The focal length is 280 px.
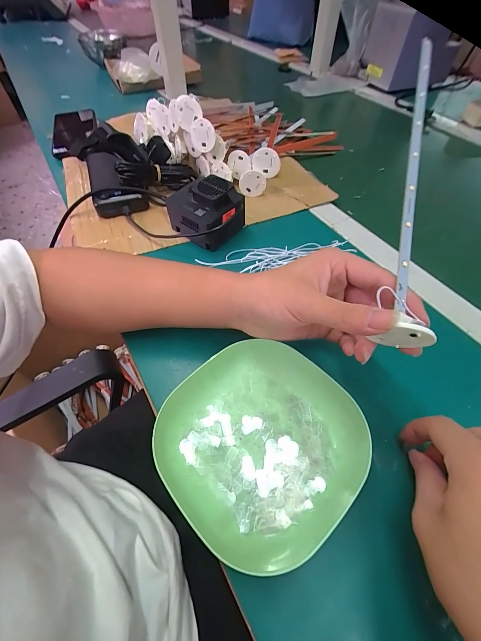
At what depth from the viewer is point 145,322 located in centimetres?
26.6

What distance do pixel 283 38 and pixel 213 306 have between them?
1319mm

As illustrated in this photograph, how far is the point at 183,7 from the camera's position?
140.9 centimetres

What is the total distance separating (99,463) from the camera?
1.251 feet

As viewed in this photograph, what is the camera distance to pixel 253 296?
206 mm

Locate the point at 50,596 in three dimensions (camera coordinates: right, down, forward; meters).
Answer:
(-0.160, 0.233, 0.239)

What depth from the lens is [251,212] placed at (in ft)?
1.338

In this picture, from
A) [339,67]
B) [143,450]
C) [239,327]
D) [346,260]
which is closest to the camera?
[346,260]

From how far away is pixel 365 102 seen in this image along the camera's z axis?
742 millimetres

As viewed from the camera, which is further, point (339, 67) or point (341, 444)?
point (339, 67)

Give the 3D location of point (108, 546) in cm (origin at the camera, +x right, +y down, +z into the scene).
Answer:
(-13.9, 24.0, 29.9)

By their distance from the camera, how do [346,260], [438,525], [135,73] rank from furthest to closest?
1. [135,73]
2. [346,260]
3. [438,525]

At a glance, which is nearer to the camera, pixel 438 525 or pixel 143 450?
pixel 438 525

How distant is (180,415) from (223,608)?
0.917 ft

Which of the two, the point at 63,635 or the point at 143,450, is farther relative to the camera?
the point at 143,450

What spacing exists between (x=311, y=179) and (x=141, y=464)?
1.641 feet

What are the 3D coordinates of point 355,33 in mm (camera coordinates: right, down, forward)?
(296, -739, 727)

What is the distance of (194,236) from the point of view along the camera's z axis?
344 millimetres

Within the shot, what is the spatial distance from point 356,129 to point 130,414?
0.847 metres

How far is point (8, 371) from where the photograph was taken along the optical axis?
0.949ft

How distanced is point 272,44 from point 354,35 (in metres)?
0.573

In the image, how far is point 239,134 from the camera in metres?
0.528

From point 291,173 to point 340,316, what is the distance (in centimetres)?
37.3
